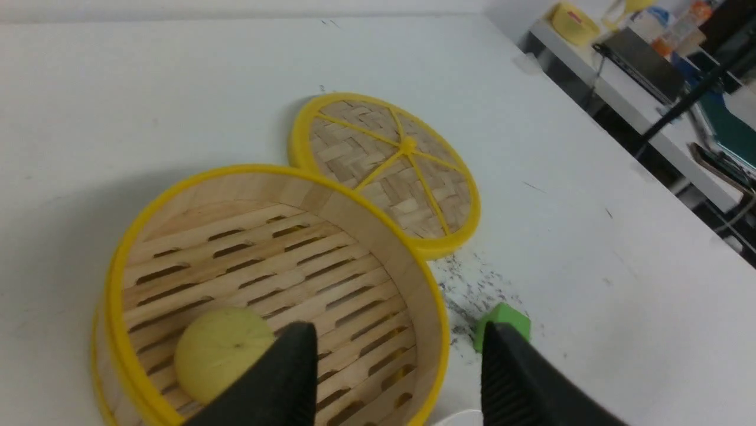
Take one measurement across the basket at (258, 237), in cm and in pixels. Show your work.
Real size ≈ 21.9 cm
Opposite edges: (104, 295), (440, 295)
Apparent size = 440 - 104 = 336 px
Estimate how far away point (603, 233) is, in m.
0.712
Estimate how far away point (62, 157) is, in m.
0.404
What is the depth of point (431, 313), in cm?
38.3
